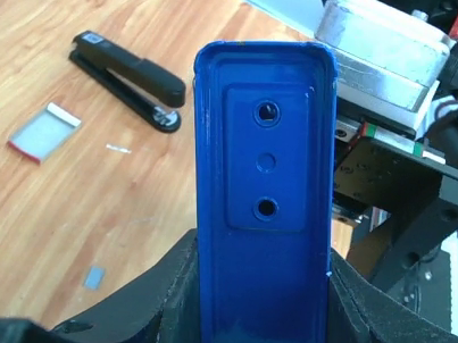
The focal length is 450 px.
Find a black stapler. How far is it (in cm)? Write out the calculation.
Location: (100, 57)
Edges: (79, 34), (172, 107)
Size in pixels = √((172 − 79)² + (107 − 34)²) = 118 px
Physical size ≈ 13.9 cm
Distance from the camera = focal length × physical size ÷ size in pixels = 450 × 13.9 ÷ 118 = 53.0 cm
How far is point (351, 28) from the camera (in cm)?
14.0
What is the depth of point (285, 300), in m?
0.116
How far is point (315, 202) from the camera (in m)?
0.110
